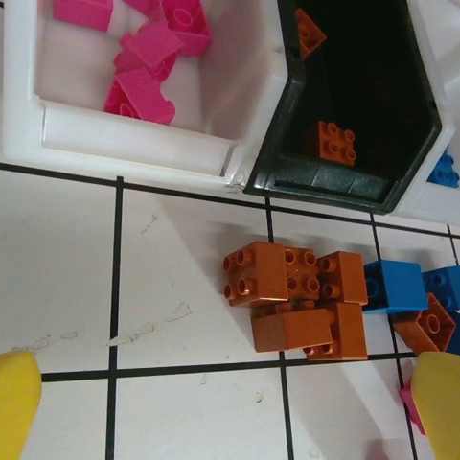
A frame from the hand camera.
Which way should the blue lego located at 395,285 slide to get farther from the centre of the photo, right or left?
Answer: Right.
Between saying the blue lego located at 395,285 is on the photo's right and saying it is on the photo's left, which is the mistake, the first or the second?
Answer: The second.
